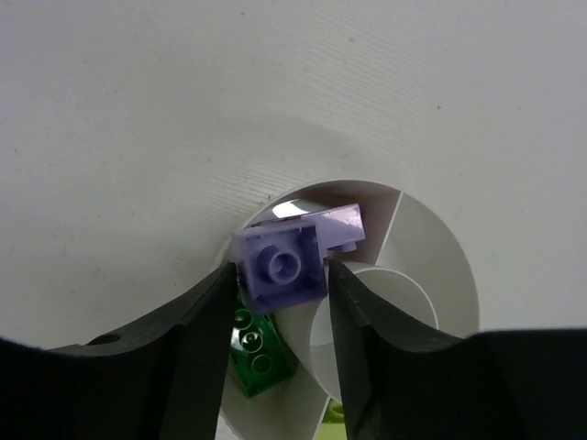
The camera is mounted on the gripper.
Q: In which lateral direction, left or right, does the round white divided plastic dish at 410,260 sit relative to the gripper?
A: Right
Q: Is the green brick at 260,361 less than 4 cm from where the fingers end?
A: No
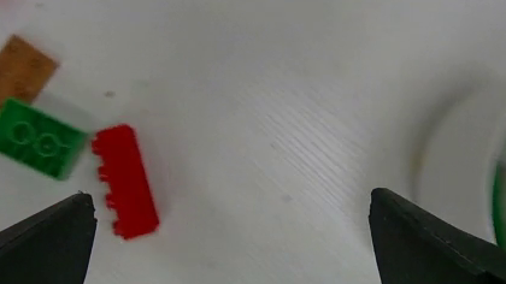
Q: In which lateral direction, left or right, does the tiny green plastic brick at 24,134 sit relative to the gripper?
A: Left
Q: Is the red lego at 116,143 less than 20 cm from where the fingers end?
A: Yes
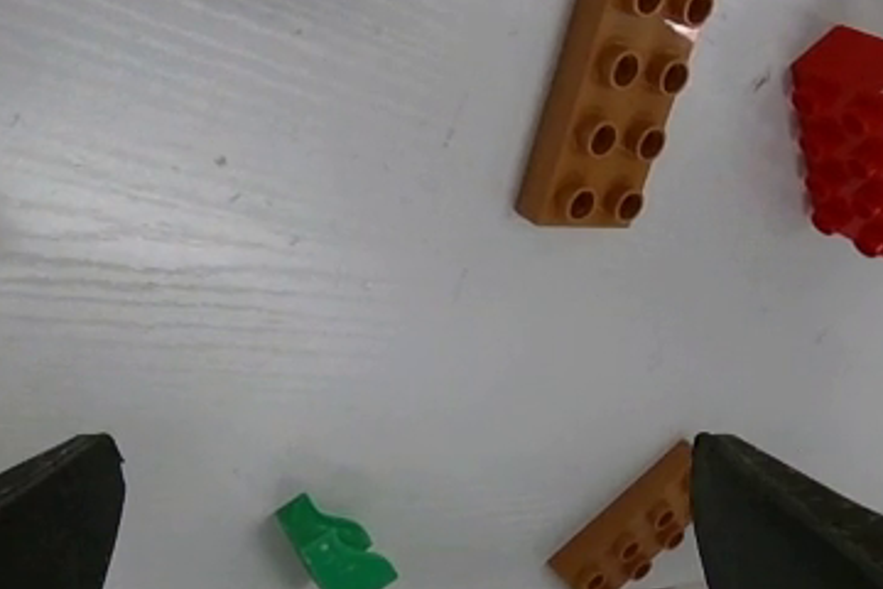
Q: In which lateral direction, left or right, does the red lego at 867,92 sit relative to the gripper?
A: Right
Q: Is the tiny green plastic brick less than 25 cm from where the fingers end?
A: Yes
